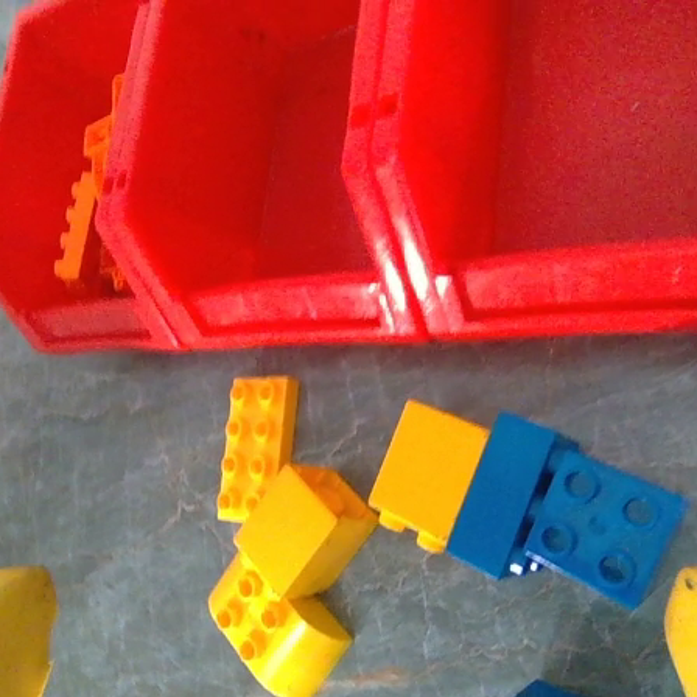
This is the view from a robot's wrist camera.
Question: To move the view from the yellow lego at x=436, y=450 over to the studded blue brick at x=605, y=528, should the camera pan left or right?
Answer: right

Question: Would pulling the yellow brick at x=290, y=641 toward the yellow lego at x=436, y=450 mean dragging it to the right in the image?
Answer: yes

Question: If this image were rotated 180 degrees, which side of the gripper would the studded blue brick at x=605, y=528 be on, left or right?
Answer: left

